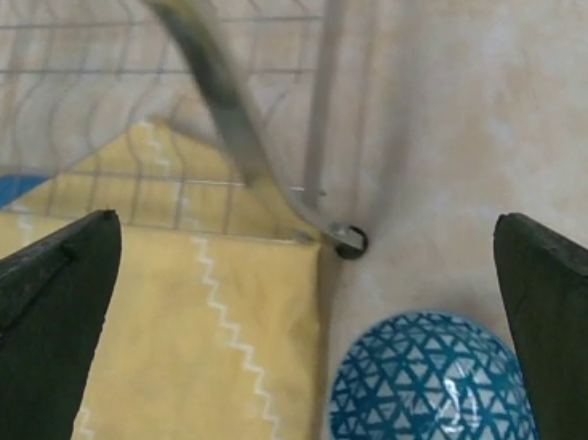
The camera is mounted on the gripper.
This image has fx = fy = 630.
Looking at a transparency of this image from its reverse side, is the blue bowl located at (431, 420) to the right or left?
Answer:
left
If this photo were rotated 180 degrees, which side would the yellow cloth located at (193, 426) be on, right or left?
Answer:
right
